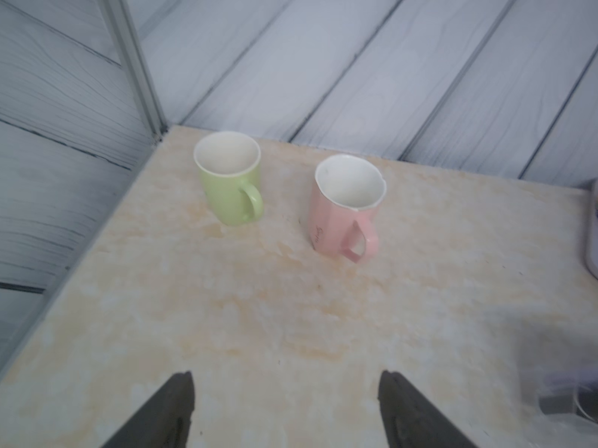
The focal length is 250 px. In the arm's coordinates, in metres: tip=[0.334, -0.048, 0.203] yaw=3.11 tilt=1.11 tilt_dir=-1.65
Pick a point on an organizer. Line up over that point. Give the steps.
Organizer: at (572, 404)
Going straight down, the gripper lands at: (262, 414)
Gap right in the image ≈ 0.278 m
Gap up in the image ≈ 0.005 m
Image right, in the arm's axes = (cos(yaw), sin(yaw)) = (cos(3.11), sin(3.11)) = (-1.000, 0.032)
Image up, in the arm's axes = (-sin(yaw), cos(yaw)) = (-0.032, -1.000)
Move = gap right · image right + gap up · image up = 0.278 · (-1.000, 0.032) + 0.005 · (-0.032, -1.000) = (-0.278, 0.004) m
New position = tip + move = (0.334, -0.048) + (-0.278, 0.004) = (0.056, -0.044) m
Distance to move = √((-0.278)² + 0.004²) = 0.278 m
Lined up before the move (within 0.02 m)? 0.278 ≥ 0.02, so no
